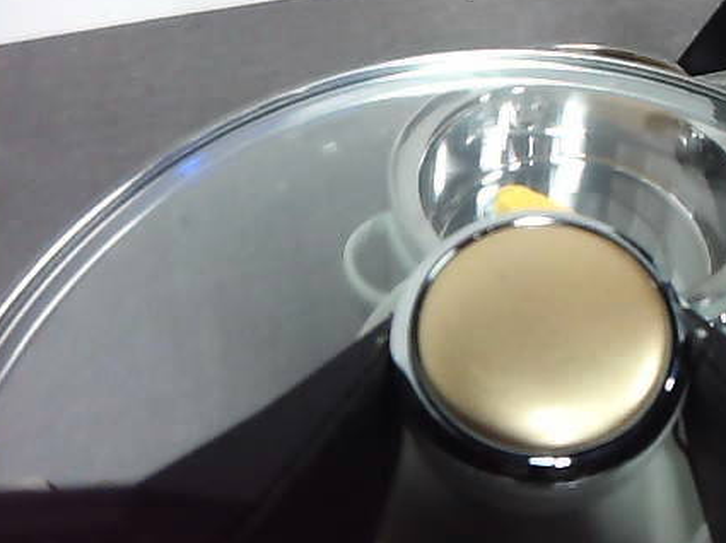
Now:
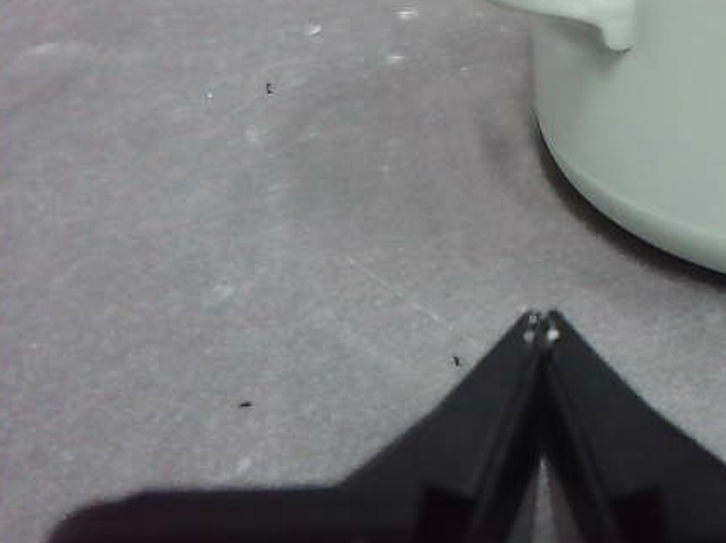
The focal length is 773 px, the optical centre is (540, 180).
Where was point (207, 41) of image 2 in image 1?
[115, 158]
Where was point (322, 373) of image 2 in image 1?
hidden
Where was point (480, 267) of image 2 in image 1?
hidden
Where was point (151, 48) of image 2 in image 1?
[66, 165]
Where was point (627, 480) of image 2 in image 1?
on the gripper
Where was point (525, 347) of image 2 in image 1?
on the gripper
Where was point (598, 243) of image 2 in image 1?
hidden
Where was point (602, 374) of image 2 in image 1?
on the gripper
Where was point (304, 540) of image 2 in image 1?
on the gripper
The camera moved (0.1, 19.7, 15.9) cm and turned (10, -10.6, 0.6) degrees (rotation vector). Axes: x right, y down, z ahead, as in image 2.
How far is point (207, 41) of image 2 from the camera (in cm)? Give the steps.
In image 1: (115, 158)
Lens distortion: small
Corrected for the turn = (115, 158) rotated by (-10, 10.6, -0.6) degrees = (283, 294)
Disparity in y = 294 - 41 = 253 px
Pixels from centre = 294 - 180 = 114 px
Depth = (focal length * move down - pixels from centre * move ahead) / disparity = (773 * 19.7 - 114 * 15.9) / 253 = (15228.1 - 1812.6) / 253 = 13415.5 / 253 = 53.0 cm
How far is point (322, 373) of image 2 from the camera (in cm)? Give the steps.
In image 1: hidden, so can't triangulate
Estimated depth ~ 27.6 cm
